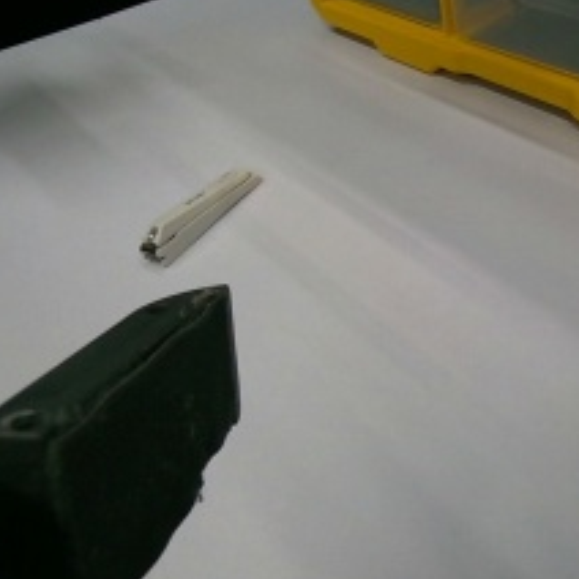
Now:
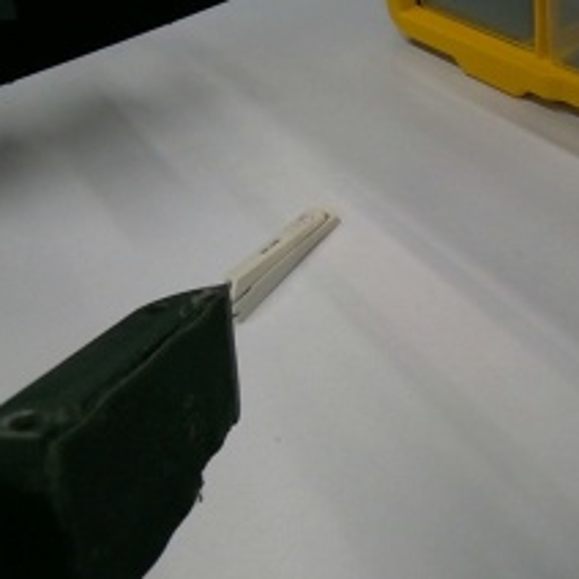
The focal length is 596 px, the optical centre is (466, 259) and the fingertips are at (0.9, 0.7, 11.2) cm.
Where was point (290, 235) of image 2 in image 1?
[214, 189]
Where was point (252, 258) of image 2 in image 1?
[176, 208]
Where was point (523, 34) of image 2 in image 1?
[433, 16]
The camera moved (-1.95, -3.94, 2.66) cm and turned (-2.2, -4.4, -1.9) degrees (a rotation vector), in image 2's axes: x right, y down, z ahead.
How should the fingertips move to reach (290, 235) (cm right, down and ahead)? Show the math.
Match in image 1: (214, 189)
Lens distortion: small
With the camera's turn undone = (214, 189) rotated by (2.2, 4.4, 1.9) degrees = (268, 161)
Parallax in y = 161 - 235 = -74 px
Pixels from centre = 161 - 259 = -98 px
Depth = (focal length * move down - pixels from centre * move ahead) / parallax = (596 * (-3.94) - (-98) * 2.66) / (-74) = (-2348.24 - (-260.68)) / (-74) = -2087.56 / (-74) = 28.2 cm
Right of the camera = (x - centre x) * depth / focal length = (290 - 466) * 28.2 / 596 = -8.3 cm
Down from the camera = (y - centre y) * depth / focal length = (235 - 259) * 28.2 / 596 = -1.1 cm
From the fingertips = (right, down, depth) - fingertips = (-8.3, -1.1, 28.2) - (0.9, 0.7, 11.2) = (-9.2, -1.8, 17.0) cm
If I closed now, would that point be between the fingertips? no
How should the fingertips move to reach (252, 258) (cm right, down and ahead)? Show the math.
Match in image 1: (176, 208)
Lens distortion: small
With the camera's turn undone = (176, 208) rotated by (2.2, 4.4, 1.9) degrees = (232, 178)
Parallax in y = 178 - 258 = -80 px
Pixels from centre = 178 - 259 = -81 px
Depth = (focal length * move down - pixels from centre * move ahead) / parallax = (596 * (-3.94) - (-81) * 2.66) / (-80) = (-2348.24 - (-215.46)) / (-80) = -2132.78 / (-80) = 26.7 cm
Right of the camera = (x - centre x) * depth / focal length = (252 - 466) * 26.7 / 596 = -9.6 cm
Down from the camera = (y - centre y) * depth / focal length = (258 - 259) * 26.7 / 596 = 0.0 cm
From the fingertips = (right, down, depth) - fingertips = (-9.6, 0.0, 26.7) - (0.9, 0.7, 11.2) = (-10.5, -0.7, 15.5) cm
If I closed now, would that point be between the fingertips? no
